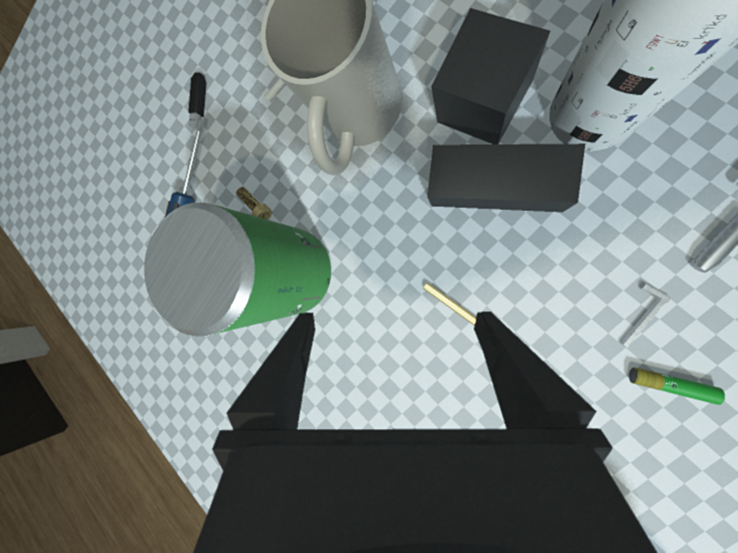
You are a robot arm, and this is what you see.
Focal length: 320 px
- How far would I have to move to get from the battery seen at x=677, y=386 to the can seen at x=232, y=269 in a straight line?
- 0.267 m
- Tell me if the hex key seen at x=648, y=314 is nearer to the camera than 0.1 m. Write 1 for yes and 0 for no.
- 0
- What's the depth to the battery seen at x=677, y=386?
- 0.191 m
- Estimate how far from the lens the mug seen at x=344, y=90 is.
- 0.185 m
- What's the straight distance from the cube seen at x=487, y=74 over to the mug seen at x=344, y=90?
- 0.084 m
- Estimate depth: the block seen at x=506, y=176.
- 0.199 m
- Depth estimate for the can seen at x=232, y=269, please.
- 0.163 m
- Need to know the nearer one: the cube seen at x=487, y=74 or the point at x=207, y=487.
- the cube seen at x=487, y=74
